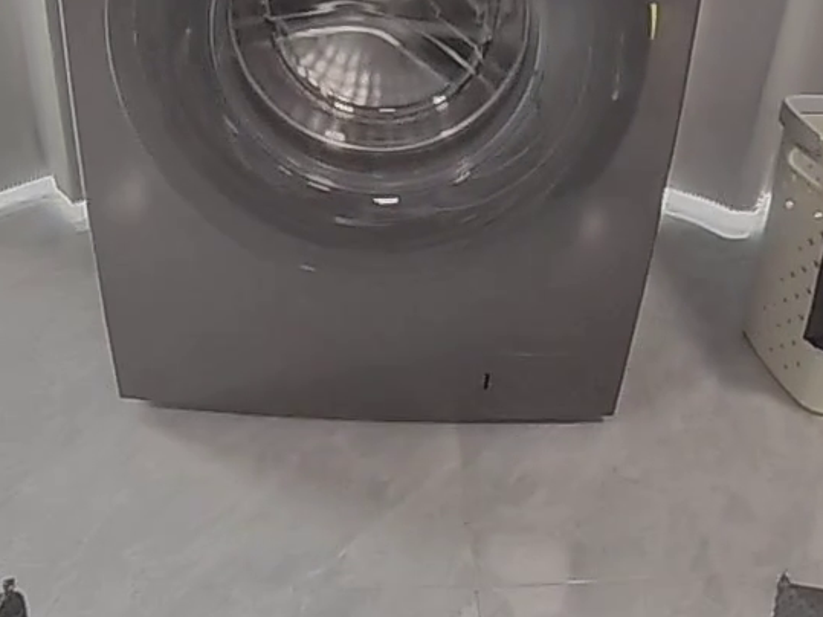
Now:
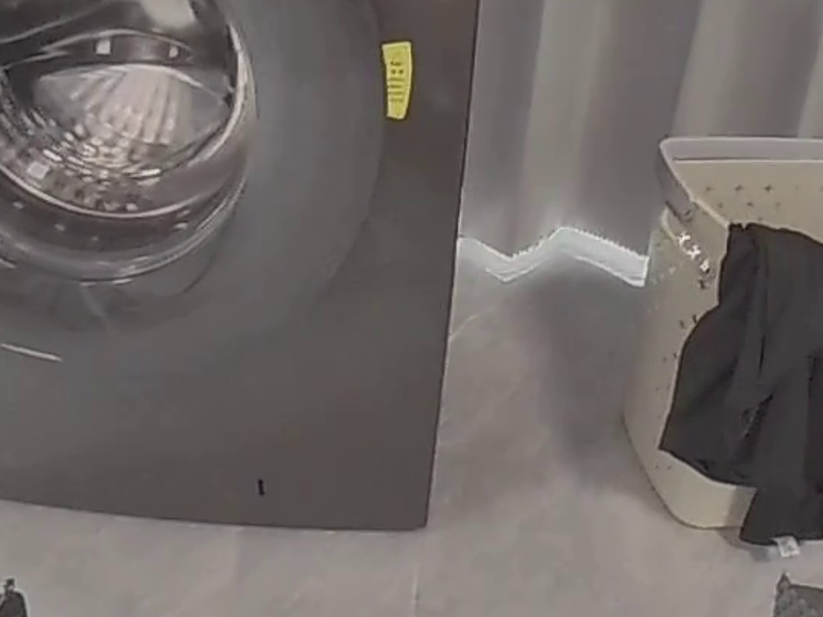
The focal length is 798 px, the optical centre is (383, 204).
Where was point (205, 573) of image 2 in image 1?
[436, 461]
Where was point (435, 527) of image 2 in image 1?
[618, 417]
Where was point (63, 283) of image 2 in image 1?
[351, 206]
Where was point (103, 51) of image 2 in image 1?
[388, 11]
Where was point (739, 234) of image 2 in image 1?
out of view
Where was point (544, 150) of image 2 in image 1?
hidden
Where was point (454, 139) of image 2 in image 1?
[679, 80]
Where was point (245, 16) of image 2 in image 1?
out of view
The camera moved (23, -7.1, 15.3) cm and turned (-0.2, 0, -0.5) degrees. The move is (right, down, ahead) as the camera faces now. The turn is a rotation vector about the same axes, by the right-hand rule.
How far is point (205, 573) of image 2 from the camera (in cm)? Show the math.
Same point in image 1: (436, 461)
Lens distortion: too large to triangulate
Estimated depth ≈ 72.4 cm
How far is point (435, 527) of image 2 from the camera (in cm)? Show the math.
Same point in image 1: (618, 417)
Lens distortion: too large to triangulate
Estimated depth ≈ 79.0 cm
